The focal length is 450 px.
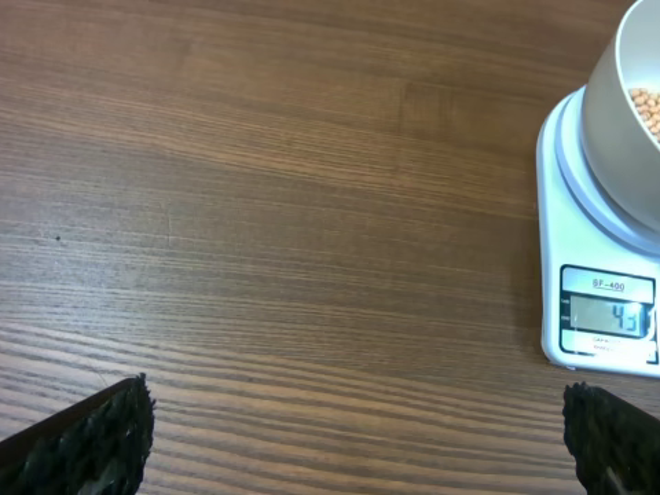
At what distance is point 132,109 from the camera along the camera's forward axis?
31.1 cm

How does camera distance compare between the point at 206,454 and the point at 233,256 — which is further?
the point at 233,256

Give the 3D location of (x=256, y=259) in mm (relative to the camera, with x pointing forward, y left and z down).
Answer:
(279, 44, 7)

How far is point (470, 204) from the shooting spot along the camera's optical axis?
0.306 metres

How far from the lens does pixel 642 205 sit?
0.236 m

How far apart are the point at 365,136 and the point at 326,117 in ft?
0.102

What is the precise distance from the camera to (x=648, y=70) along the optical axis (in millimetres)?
297

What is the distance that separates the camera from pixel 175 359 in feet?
0.833

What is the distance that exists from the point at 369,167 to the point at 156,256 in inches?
5.83

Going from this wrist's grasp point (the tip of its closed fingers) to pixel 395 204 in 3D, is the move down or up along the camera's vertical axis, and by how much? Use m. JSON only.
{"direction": "up", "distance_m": 0.063}

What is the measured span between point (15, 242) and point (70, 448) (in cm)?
24.3

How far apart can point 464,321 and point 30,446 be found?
24.3 centimetres

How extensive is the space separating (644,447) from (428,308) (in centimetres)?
20.7

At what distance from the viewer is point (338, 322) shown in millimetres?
268

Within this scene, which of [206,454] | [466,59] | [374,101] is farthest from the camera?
[466,59]

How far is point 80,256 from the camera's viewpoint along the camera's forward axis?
0.271 m

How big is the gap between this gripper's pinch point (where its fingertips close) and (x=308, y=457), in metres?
0.166

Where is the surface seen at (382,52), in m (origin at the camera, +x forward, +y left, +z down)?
(0.351, -0.042, -0.154)

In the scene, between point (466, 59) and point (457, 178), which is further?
point (466, 59)

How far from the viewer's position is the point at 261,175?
300 millimetres

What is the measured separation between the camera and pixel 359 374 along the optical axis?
258mm

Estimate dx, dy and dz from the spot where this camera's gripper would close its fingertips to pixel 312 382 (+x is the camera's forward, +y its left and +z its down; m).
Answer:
(0.160, 0.017, 0.043)

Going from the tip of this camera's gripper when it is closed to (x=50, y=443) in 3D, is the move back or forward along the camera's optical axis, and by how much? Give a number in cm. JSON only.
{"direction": "back", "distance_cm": 2.4}

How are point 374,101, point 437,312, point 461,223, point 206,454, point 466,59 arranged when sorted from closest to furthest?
point 206,454 → point 437,312 → point 461,223 → point 374,101 → point 466,59

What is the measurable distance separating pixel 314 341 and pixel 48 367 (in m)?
0.140

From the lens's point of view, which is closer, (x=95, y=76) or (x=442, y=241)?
(x=442, y=241)

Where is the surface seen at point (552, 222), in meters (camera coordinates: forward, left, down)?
(0.282, -0.147, -0.017)
